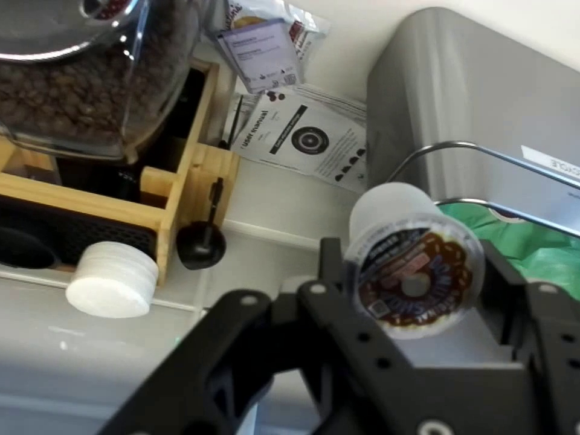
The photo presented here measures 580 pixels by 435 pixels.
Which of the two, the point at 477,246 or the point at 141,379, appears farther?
the point at 141,379

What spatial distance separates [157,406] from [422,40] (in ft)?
1.166

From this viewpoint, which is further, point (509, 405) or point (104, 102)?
point (104, 102)

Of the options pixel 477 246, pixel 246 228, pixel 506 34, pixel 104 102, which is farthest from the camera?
pixel 246 228

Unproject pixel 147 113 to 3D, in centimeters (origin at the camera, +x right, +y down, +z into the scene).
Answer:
(-10.3, -7.5, 32.9)

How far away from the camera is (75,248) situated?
1.269 feet

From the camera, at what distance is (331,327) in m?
0.099

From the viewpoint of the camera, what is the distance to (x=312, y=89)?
18.31 inches

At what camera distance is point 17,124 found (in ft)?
1.018

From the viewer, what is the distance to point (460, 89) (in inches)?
12.58

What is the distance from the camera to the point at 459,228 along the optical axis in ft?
0.459

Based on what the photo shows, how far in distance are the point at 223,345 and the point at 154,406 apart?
20 mm

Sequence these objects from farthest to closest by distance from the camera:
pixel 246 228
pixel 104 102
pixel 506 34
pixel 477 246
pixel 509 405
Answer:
pixel 246 228 > pixel 506 34 > pixel 104 102 > pixel 477 246 > pixel 509 405

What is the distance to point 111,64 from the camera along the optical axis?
309mm

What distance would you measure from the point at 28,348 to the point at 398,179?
1.161ft

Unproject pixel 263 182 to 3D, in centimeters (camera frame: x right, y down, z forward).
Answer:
(-3.2, -4.4, 54.9)

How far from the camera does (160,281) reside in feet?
1.398

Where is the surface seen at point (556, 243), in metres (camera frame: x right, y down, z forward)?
(0.258, 0.025, 0.412)

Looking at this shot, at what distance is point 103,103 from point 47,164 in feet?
0.300

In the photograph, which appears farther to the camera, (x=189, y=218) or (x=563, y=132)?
(x=189, y=218)

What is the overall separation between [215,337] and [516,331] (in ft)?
0.276

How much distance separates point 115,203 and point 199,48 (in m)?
0.185

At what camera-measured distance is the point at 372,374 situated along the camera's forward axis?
8.3cm
